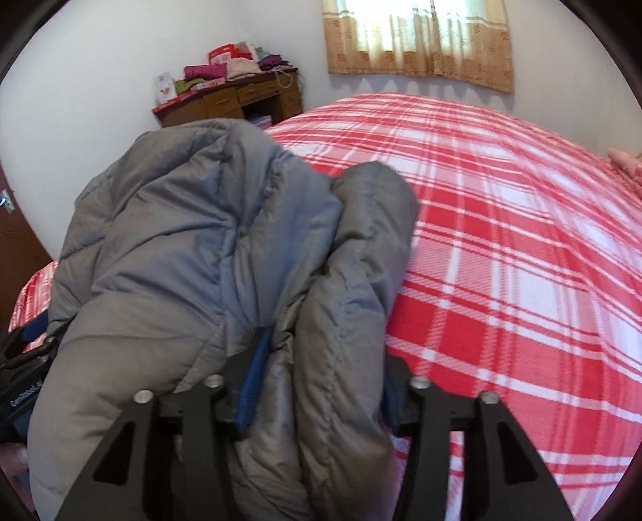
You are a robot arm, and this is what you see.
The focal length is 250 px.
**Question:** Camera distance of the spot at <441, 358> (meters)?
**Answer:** Approximately 0.126 m

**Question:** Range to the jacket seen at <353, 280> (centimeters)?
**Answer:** Approximately 10.3 cm

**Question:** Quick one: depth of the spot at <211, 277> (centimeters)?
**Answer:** Approximately 11.9 cm

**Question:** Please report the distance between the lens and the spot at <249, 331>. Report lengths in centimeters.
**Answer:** Approximately 11.7 cm

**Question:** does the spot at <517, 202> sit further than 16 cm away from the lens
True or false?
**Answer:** True

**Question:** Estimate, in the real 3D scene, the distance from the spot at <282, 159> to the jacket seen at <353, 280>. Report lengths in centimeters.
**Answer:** Approximately 8.1 cm

